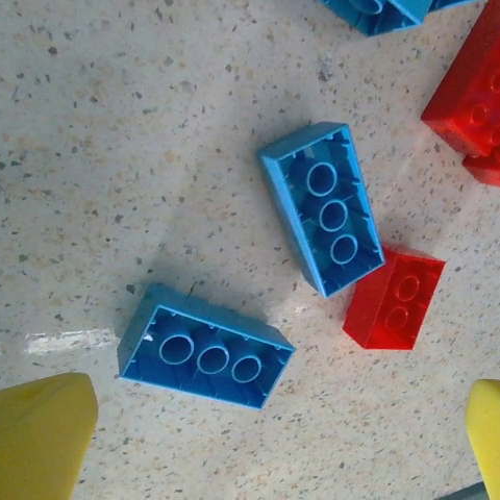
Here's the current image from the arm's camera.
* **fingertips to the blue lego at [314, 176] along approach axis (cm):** 8.8
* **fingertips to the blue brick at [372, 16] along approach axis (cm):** 11.5
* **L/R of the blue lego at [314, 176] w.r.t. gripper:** right
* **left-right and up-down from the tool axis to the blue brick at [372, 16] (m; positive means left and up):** (-0.035, 0.083)
